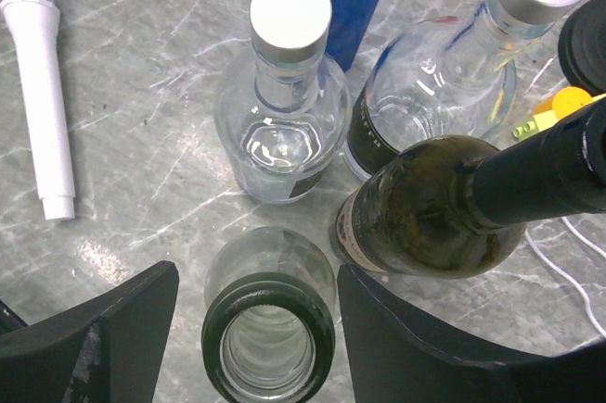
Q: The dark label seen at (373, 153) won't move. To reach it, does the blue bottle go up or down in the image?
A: Down
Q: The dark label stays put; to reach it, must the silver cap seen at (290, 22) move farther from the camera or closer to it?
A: Farther
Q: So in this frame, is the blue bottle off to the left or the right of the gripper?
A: Right
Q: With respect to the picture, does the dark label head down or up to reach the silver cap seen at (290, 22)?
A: Up
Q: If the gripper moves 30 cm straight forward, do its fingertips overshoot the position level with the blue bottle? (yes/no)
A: Yes
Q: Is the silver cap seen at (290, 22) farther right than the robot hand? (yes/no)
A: Yes
